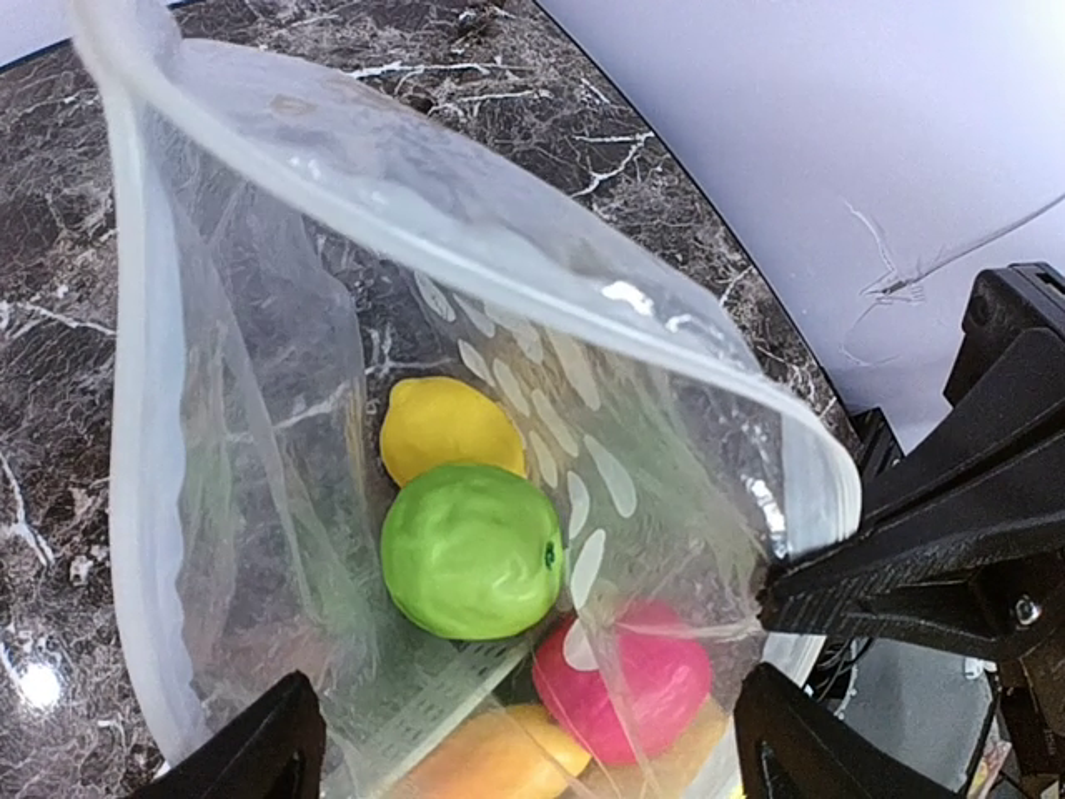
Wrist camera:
### Quick check: the green apple near 471,540 wider than 40 millimeters?
yes

### Which one is closer up, the glossy yellow fruit near 441,420 or the green apple near 471,540?
the green apple

